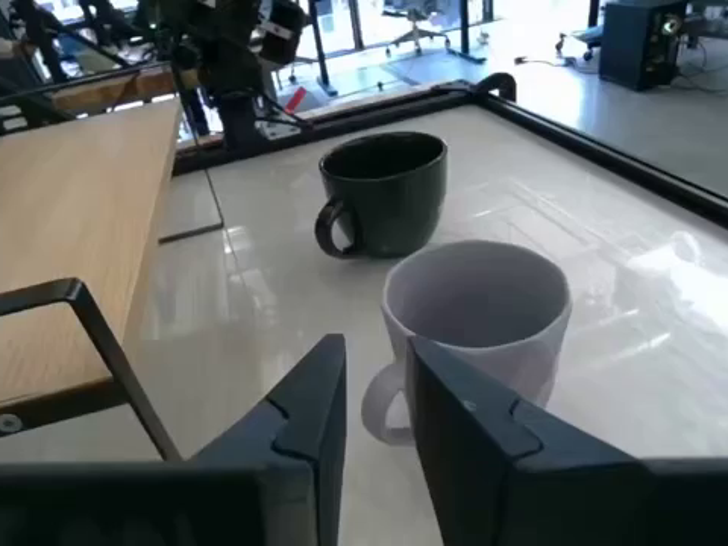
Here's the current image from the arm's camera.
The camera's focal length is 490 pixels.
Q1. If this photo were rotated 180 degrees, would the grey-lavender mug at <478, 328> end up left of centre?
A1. yes

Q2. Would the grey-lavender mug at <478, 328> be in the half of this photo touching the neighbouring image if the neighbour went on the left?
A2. no

